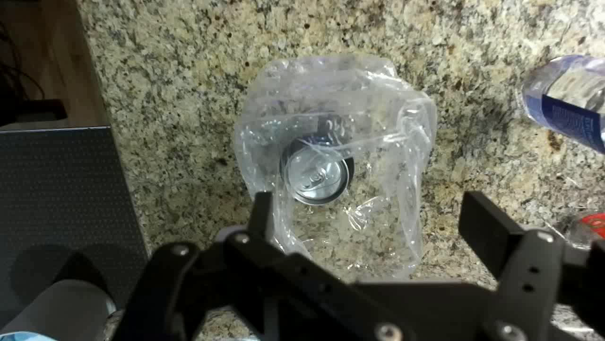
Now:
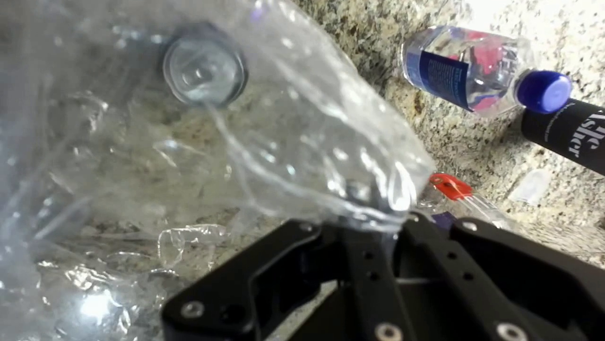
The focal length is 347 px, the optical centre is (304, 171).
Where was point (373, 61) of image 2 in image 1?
[487, 109]
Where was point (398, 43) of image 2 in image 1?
[514, 85]
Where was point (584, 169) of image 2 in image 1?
out of view
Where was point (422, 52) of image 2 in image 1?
[543, 96]
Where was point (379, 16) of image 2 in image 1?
[486, 64]
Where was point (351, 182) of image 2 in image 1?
moved
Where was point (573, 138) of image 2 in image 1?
out of view
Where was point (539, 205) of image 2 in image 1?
out of view
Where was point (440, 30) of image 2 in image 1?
[563, 66]
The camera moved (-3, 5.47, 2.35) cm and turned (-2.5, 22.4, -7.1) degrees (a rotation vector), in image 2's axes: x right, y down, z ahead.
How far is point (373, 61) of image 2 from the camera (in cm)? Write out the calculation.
Same point in image 1: (487, 109)
Lens distortion: small
Without the rotation = (487, 109) rotated by (2.5, -22.4, 7.1) degrees = (344, 114)
Shift in y = 114 - 61 = 53 px
Pixels from centre = 114 - 171 = -57 px
Depth = (focal length * move down - pixels from centre * move ahead) / shift = (347 * 5.47 - (-57) * 2.35) / 53 = (1898.09 - (-133.95)) / 53 = 2032.04 / 53 = 38.3 cm
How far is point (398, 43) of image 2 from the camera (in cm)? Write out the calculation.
Same point in image 1: (514, 85)
Lens distortion: small
Without the rotation = (514, 85) rotated by (2.5, -22.4, 7.1) degrees = (367, 97)
Shift in y = 97 - 43 = 54 px
Pixels from centre = 97 - 171 = -74 px
Depth = (focal length * move down - pixels from centre * move ahead) / shift = (347 * 5.47 - (-74) * 2.35) / 54 = (1898.09 - (-173.9)) / 54 = 2071.99 / 54 = 38.4 cm
